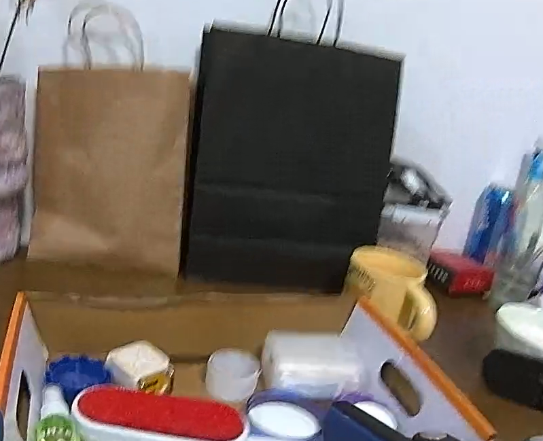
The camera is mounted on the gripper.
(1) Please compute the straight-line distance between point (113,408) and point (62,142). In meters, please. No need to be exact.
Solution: 0.40 m
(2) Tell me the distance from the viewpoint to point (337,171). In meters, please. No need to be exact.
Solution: Roughly 0.64 m.
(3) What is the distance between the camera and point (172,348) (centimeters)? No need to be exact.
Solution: Point (172,348) sits about 45 cm away.
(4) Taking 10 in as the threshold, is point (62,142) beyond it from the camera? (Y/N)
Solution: Y
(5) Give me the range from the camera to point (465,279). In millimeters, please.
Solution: Maybe 745 mm.
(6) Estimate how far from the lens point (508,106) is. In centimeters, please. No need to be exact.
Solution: Looks like 79 cm.
